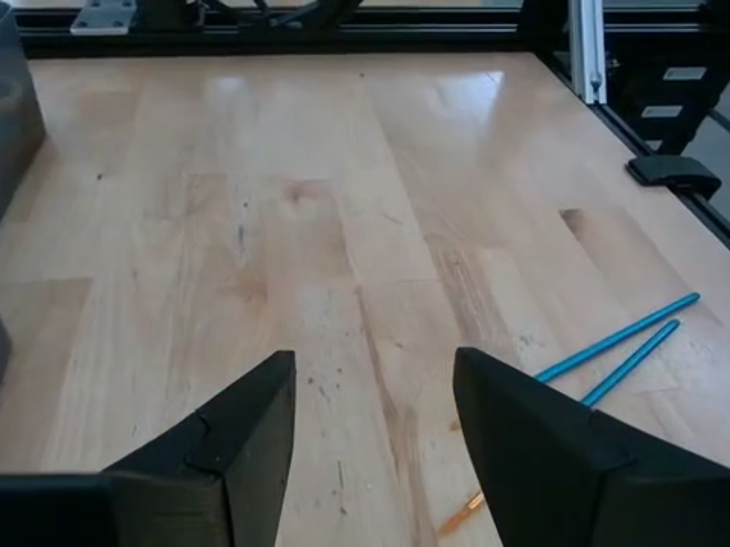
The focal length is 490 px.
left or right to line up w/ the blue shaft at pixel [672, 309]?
Right.
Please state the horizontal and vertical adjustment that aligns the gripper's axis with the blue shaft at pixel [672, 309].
Right by 17.2 centimetres; down by 4.8 centimetres.
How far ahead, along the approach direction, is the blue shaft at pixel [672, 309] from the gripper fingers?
14.1 centimetres.
